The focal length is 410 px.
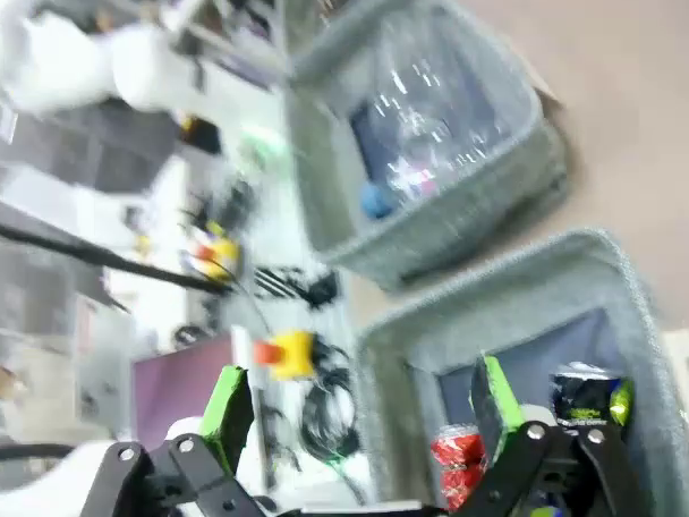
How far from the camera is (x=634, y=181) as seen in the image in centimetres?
26.8

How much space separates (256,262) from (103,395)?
0.56m

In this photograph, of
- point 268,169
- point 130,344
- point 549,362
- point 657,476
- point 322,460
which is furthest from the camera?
point 130,344

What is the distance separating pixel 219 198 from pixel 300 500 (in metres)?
0.80

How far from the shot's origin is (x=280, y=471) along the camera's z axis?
0.65 meters

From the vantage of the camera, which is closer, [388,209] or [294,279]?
[388,209]

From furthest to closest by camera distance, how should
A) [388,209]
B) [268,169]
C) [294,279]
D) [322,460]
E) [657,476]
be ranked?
[268,169] > [294,279] > [322,460] > [388,209] > [657,476]

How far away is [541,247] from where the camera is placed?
0.764ft

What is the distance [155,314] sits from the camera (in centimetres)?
99.1

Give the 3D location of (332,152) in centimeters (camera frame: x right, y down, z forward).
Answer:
(-1.4, -12.6, 47.9)

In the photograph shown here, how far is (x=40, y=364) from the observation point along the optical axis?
3.676 feet

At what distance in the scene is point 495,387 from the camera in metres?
0.11

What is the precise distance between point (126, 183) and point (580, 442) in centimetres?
412.4

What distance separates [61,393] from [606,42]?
5.385 feet

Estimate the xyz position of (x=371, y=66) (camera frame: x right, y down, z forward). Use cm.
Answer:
(3.3, -24.3, 48.1)

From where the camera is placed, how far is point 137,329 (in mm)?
1080

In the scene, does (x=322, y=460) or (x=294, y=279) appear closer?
(x=322, y=460)

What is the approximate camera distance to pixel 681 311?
223 millimetres

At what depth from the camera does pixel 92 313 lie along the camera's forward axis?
1024 millimetres

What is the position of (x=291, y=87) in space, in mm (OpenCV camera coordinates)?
(-66, -211, 477)

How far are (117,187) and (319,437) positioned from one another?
365.7 cm

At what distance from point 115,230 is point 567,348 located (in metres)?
1.21
